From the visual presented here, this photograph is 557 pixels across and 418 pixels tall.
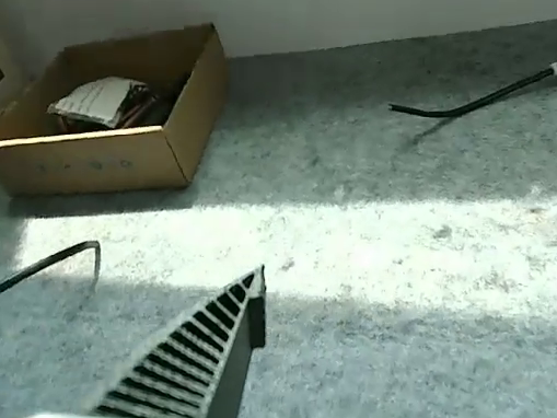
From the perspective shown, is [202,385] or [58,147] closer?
[202,385]

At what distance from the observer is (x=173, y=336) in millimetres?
100

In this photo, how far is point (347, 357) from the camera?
22.8 centimetres

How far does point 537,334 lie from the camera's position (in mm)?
216

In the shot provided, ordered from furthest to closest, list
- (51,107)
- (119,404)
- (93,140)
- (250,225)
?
(51,107) > (93,140) > (250,225) > (119,404)

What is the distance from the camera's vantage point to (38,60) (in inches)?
20.76

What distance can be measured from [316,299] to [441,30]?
28.4 centimetres

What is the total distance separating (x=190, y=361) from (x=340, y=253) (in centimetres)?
18.5

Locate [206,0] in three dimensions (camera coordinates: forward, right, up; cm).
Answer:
(44.5, -6.5, 18.7)

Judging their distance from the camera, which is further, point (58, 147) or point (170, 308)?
point (58, 147)

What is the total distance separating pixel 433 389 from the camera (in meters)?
0.209

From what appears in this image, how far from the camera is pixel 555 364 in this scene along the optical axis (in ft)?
0.672

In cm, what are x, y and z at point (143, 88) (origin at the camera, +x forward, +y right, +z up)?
(43.6, -11.8, 10.6)

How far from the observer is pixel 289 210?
1.007ft

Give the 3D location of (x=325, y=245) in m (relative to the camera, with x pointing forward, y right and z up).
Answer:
(0.280, 0.027, -0.021)

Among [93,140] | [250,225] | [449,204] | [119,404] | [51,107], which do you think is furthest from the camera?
[51,107]

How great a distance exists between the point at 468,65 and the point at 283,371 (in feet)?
0.909

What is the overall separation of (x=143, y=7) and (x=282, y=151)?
0.729ft

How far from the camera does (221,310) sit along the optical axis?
110 mm

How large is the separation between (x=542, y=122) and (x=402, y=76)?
0.115 m

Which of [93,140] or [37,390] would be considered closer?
[37,390]

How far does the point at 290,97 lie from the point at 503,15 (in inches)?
7.36

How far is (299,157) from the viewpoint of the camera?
343 millimetres
